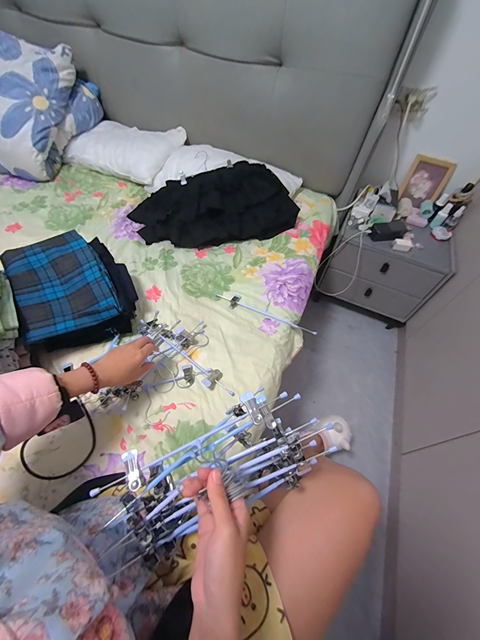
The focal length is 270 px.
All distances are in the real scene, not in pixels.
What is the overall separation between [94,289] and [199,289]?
0.28 meters

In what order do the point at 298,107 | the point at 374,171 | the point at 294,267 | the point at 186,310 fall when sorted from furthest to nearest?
the point at 374,171, the point at 298,107, the point at 294,267, the point at 186,310

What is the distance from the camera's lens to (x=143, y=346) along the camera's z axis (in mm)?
546

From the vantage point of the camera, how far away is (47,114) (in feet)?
3.10

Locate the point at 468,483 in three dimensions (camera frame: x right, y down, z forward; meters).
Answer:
(0.574, 0.410, 0.676)

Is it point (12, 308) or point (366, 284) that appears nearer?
point (12, 308)

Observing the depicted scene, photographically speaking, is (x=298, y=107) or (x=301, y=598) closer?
(x=301, y=598)

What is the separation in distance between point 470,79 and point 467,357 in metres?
0.91

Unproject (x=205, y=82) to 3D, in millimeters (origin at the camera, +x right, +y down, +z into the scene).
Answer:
(-122, -837, 947)

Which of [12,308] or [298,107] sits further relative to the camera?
[298,107]

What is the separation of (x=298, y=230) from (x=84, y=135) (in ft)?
3.07

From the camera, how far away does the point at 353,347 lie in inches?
47.82

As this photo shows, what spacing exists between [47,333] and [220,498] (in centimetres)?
49.7

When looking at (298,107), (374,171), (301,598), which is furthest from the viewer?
(374,171)

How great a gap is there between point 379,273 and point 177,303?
80.6 cm

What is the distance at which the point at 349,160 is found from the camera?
3.286ft

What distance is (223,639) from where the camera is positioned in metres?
0.23

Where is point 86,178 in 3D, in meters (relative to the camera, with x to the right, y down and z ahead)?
(-0.604, -0.557, 1.058)

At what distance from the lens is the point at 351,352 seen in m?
1.20

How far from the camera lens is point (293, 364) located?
1.16 meters

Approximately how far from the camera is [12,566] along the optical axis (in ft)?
0.64

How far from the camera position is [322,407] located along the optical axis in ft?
3.42

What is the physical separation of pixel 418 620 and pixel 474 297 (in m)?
0.86
